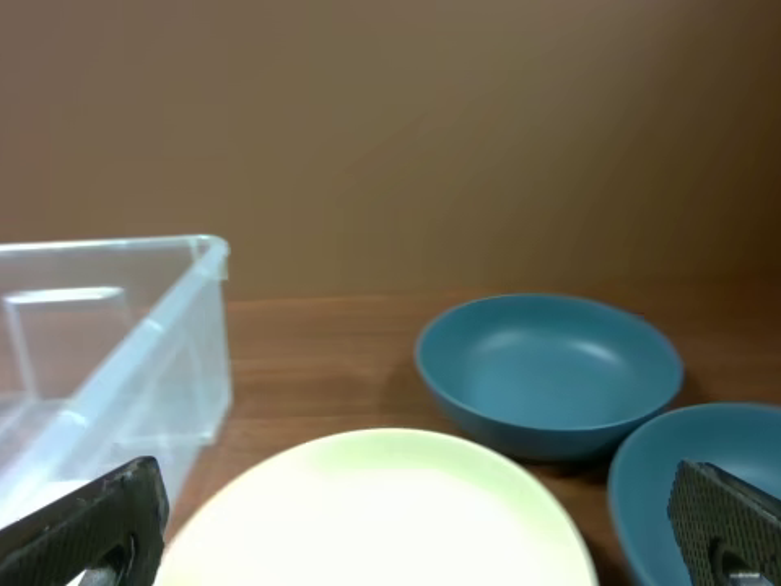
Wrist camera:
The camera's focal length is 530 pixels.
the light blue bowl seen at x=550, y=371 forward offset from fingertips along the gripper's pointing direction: 31.8 centimetres.
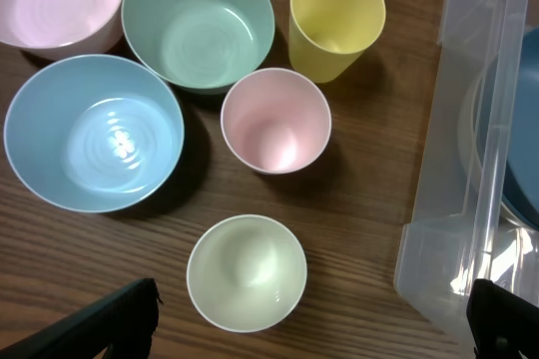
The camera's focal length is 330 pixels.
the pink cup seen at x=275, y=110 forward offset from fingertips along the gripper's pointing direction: 21.4 centimetres.
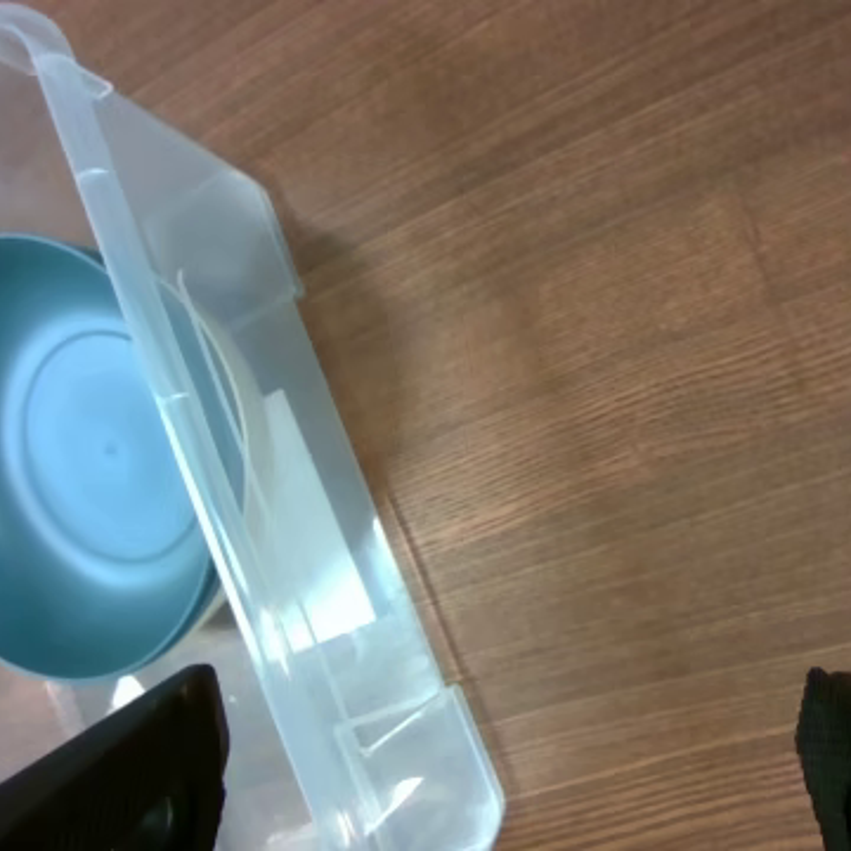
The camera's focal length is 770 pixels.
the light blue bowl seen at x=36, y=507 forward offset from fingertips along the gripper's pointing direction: 26.7 centimetres.
